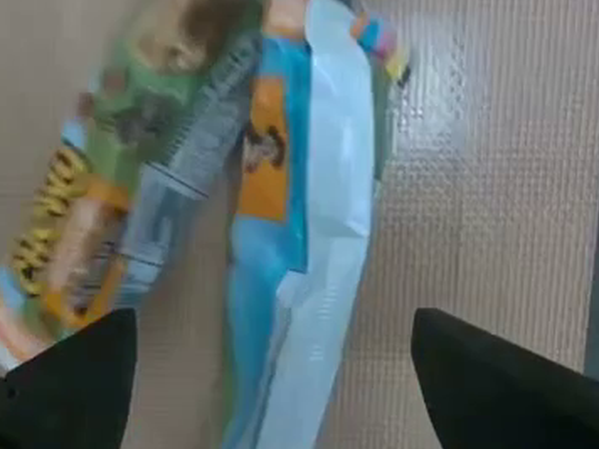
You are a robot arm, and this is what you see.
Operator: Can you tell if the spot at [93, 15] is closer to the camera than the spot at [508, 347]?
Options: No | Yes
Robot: No
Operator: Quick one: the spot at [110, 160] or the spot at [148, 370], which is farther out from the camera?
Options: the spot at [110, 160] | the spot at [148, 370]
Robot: the spot at [148, 370]
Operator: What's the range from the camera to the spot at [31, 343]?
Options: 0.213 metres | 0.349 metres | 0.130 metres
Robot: 0.130 metres
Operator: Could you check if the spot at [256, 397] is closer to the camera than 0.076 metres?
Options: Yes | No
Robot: No
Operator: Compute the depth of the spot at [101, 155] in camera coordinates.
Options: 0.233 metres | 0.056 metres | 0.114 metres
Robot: 0.114 metres
